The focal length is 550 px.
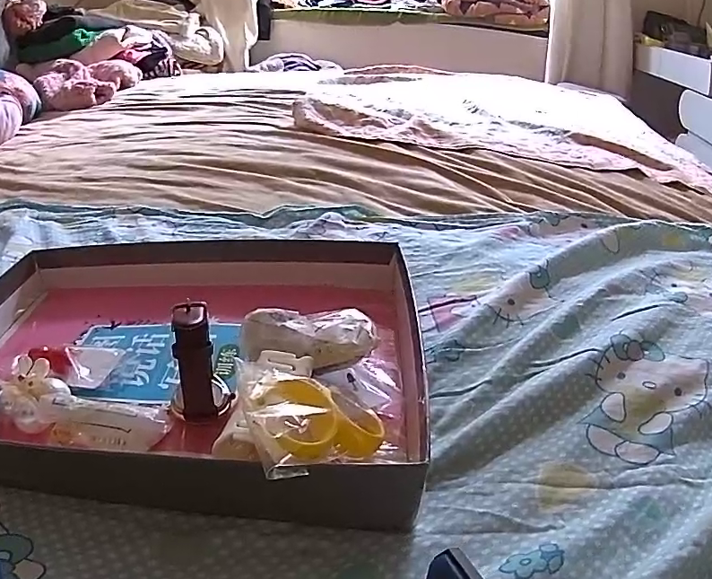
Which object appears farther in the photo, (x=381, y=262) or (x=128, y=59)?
(x=128, y=59)

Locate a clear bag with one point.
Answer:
(323, 430)

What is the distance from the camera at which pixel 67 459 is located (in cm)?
20.8

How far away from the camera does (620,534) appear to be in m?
0.22

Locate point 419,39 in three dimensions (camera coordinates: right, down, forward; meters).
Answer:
(0.393, -1.305, 2.677)

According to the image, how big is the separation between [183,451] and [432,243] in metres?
0.30

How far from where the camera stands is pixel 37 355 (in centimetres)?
29.3

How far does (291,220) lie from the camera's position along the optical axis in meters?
0.54

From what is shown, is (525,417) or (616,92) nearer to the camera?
(525,417)

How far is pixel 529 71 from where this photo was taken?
8.663ft

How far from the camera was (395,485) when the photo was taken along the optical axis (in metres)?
0.21

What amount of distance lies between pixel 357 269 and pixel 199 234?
0.19m

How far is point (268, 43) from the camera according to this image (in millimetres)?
2736

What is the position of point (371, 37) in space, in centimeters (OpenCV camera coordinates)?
(15.2, -132.6, 269.7)

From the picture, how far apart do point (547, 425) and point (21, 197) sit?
734mm

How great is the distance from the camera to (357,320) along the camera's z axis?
0.29 m

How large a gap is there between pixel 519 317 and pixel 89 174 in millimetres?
653

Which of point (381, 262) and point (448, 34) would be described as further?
point (448, 34)
